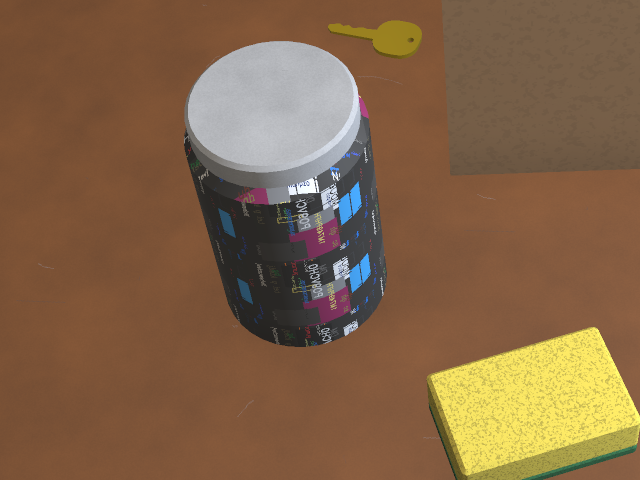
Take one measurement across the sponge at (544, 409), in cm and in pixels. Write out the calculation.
Real span ~ 8.8 cm
Endpoints: (441, 440), (624, 386)
Span in the image = sqrt((624 - 441)**2 + (440 - 386)**2) = 191 px
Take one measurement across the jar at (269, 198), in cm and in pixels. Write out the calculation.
Real span ~ 8.2 cm
Endpoints: (203, 215), (374, 172)
Span in the image = sqrt((374 - 203)**2 + (215 - 172)**2) = 176 px
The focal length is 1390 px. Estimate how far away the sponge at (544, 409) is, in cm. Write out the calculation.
Distance from the camera = focal length * real span / span in the image = 1390 * 8.8 / 191 = 64.0 cm
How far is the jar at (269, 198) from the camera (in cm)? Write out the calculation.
Distance from the camera = focal length * real span / span in the image = 1390 * 8.2 / 176 = 64.8 cm
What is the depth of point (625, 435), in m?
0.637
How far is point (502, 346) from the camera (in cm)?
69.7
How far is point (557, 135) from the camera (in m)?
0.736
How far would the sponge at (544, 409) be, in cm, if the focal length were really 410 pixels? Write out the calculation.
Distance from the camera = focal length * real span / span in the image = 410 * 8.8 / 191 = 18.9 cm
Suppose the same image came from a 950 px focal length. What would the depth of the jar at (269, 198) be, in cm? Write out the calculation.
Distance from the camera = focal length * real span / span in the image = 950 * 8.2 / 176 = 44.3 cm
